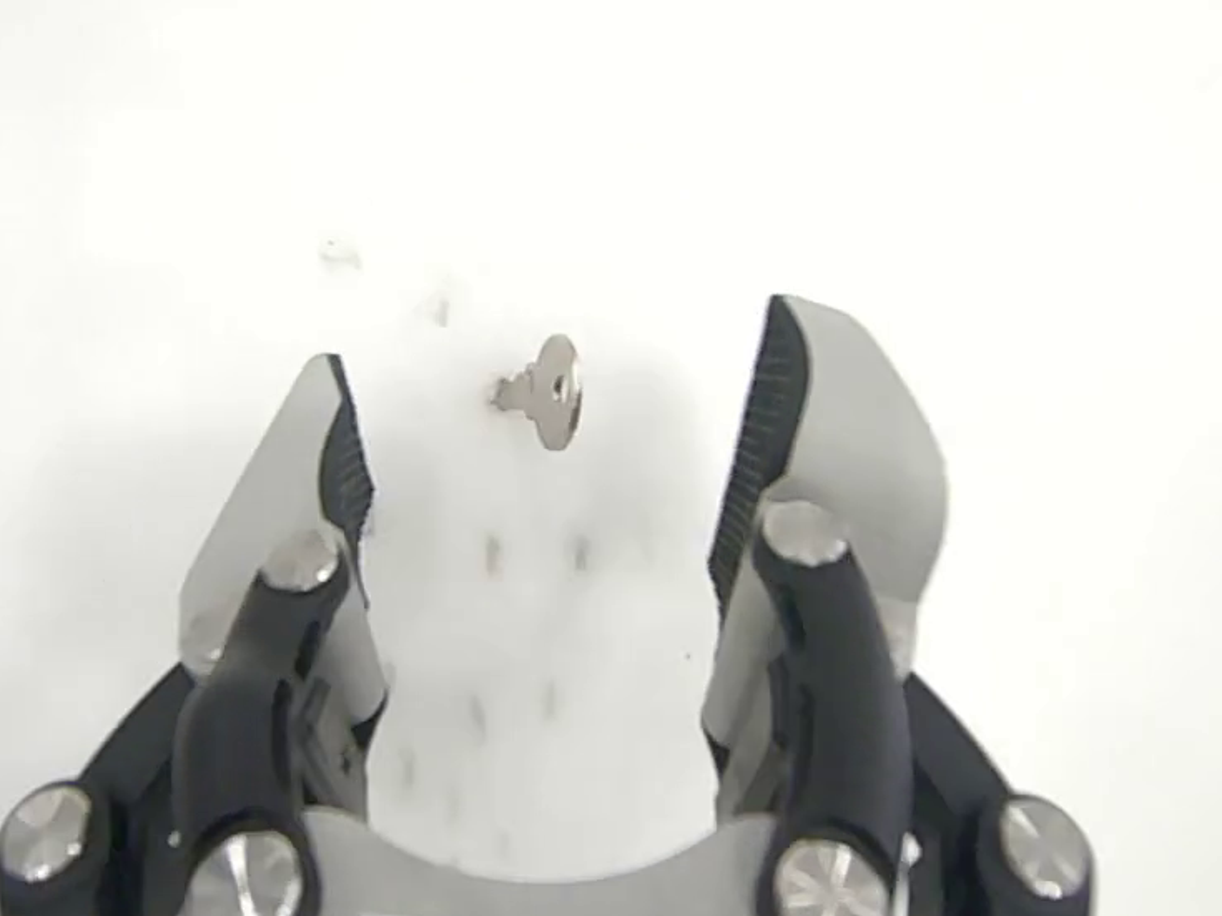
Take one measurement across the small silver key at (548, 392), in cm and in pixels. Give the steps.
Real size ≈ 1.6 cm
Endpoints: (527, 420), (578, 356)
Size in the image = √((578 - 527)² + (420 - 356)²) = 82 px
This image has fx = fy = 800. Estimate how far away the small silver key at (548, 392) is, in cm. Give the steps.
Distance = focal length × real size / size in the image = 800 × 1.6 / 82 = 15.6 cm
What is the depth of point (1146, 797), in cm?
16.7
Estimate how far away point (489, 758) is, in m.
0.149
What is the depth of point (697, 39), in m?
0.175
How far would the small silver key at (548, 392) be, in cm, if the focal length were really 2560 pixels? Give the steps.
Distance = focal length × real size / size in the image = 2560 × 1.6 / 82 = 50.0 cm
